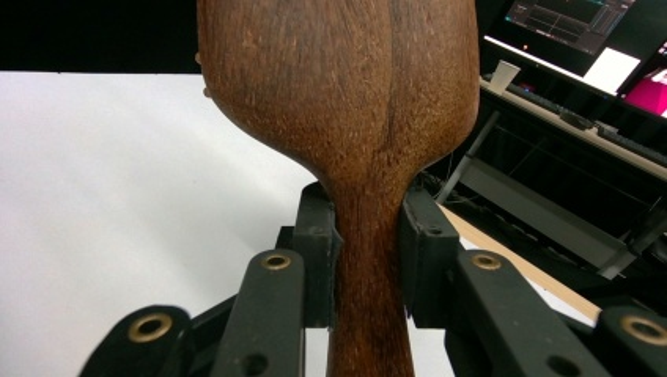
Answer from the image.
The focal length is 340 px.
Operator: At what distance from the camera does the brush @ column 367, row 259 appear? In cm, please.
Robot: Around 8.3 cm
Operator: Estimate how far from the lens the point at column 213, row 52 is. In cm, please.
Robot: Around 8.2 cm
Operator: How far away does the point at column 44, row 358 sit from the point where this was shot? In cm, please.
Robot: Around 18.1 cm
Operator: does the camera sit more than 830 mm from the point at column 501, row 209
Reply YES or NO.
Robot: YES
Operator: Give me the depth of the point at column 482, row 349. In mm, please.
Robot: Around 62 mm
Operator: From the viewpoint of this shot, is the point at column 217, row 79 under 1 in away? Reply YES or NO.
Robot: NO
